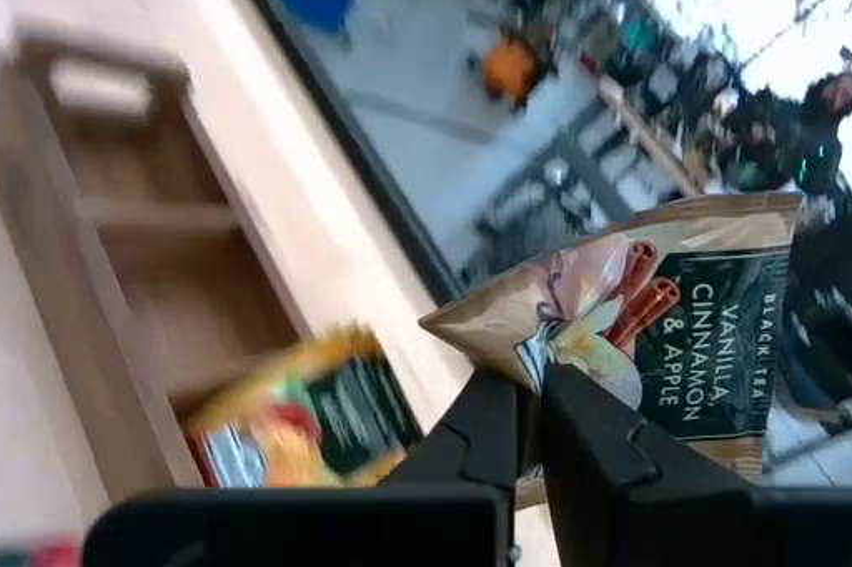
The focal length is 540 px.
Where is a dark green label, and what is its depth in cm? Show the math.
Pixel: (708, 348)
Edges: (695, 438), (718, 253)
Size in the image = sqrt((718 - 695)^2 + (438 - 253)^2) = 186 px
True size ≈ 3.9 cm
Depth = focal length * true size / size in the image = 540 * 3.9 / 186 = 11.3 cm
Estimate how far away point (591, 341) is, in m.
0.104
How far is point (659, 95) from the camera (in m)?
3.201
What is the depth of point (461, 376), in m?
0.381
